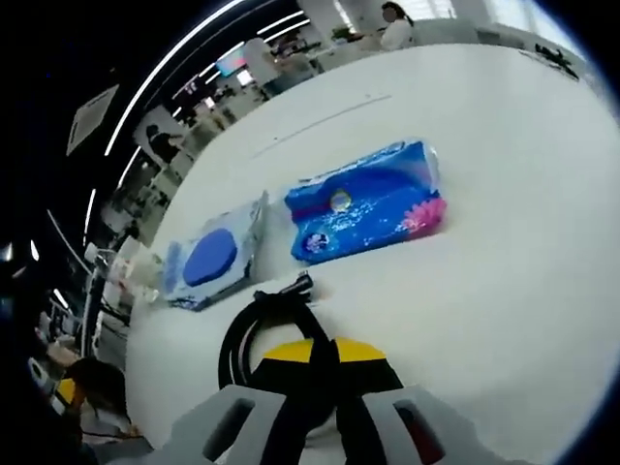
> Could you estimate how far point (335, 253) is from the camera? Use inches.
6 in.
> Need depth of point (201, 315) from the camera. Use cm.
20 cm.
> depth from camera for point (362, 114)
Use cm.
28 cm.
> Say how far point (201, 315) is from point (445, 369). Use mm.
245 mm.
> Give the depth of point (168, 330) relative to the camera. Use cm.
22 cm.
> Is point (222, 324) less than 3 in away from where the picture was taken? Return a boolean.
False
